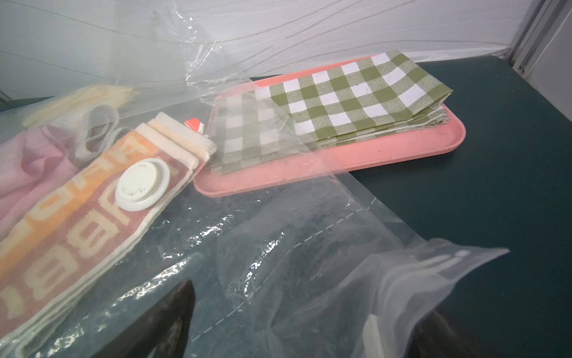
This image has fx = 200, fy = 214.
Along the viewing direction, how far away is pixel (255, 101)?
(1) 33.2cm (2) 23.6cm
(1)
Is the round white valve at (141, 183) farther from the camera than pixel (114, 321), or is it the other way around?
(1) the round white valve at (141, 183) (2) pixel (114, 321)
(1)
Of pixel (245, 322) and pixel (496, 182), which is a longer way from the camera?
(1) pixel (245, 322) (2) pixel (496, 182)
(2)
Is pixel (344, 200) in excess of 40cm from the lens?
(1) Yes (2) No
(2)
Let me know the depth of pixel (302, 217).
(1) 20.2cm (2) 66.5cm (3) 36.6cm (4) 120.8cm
(1)
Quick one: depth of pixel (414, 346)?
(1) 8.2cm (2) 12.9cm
(1)
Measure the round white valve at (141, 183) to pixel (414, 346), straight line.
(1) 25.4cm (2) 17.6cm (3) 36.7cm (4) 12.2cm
(1)
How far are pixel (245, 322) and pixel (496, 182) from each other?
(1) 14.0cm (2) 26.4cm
(2)
